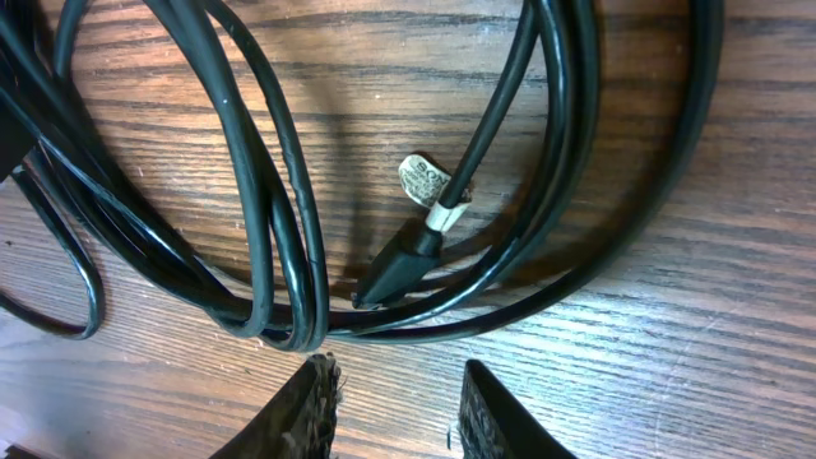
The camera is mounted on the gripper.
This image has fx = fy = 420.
Question: How does the arm need to move the fingertips, in the gripper frame, to reach the black plug seen at <406, 259> (inches)? Digits only. Count right and down and forward as positive.
Answer: (0.0, -1.0, 0.5)

